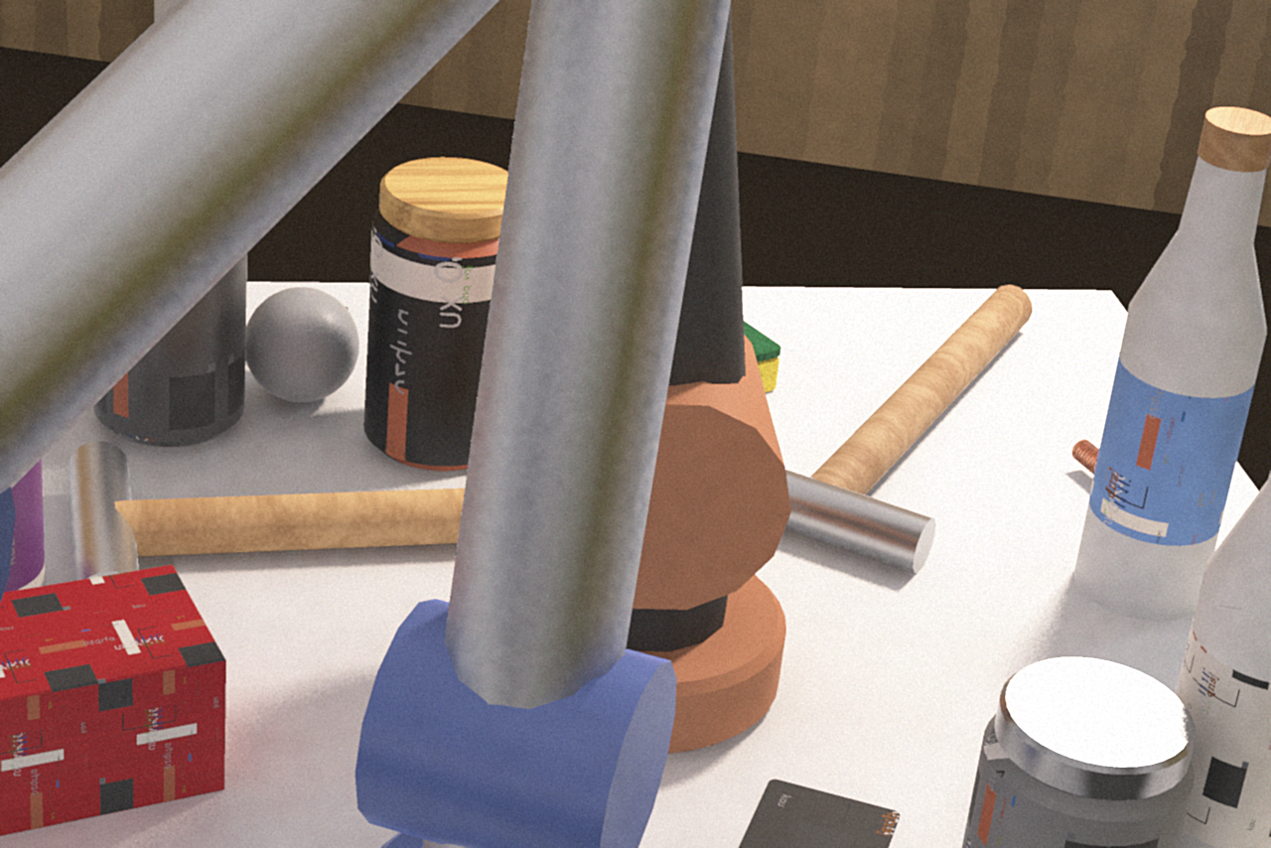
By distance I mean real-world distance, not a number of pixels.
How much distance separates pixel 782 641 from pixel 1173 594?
8.06 inches

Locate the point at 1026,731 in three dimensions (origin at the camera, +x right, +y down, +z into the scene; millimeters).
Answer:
(136, 107, 868)

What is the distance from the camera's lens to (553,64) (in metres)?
0.744

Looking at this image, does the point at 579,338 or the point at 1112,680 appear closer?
the point at 579,338

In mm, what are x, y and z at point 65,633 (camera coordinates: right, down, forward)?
(-214, 78, 934)

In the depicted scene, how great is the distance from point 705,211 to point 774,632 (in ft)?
0.653

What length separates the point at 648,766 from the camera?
840 millimetres

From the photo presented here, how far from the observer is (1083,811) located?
861 mm

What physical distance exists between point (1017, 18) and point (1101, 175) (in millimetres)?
255

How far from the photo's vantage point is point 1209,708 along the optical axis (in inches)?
35.45

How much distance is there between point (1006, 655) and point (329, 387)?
356 millimetres

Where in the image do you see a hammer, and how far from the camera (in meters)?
[890, 435], 1.211 meters

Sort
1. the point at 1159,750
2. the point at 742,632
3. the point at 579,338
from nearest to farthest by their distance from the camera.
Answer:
1. the point at 579,338
2. the point at 1159,750
3. the point at 742,632

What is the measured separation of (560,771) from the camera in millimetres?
794

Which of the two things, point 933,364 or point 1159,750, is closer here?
point 1159,750

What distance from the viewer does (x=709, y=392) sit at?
947 millimetres

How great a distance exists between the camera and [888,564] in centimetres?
115.0

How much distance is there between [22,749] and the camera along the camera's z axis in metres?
0.908

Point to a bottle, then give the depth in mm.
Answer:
[1182,389], 1072 mm
